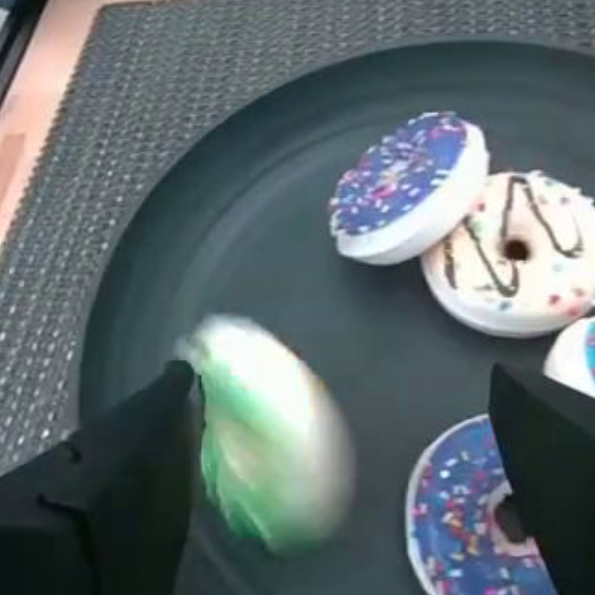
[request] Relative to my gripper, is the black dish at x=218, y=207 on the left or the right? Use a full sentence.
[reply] The lateral correction needed for the black dish at x=218, y=207 is to the left.
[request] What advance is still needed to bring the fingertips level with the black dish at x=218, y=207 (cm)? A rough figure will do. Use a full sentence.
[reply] The along-axis distance from the fingertips to the black dish at x=218, y=207 works out to 9 cm.
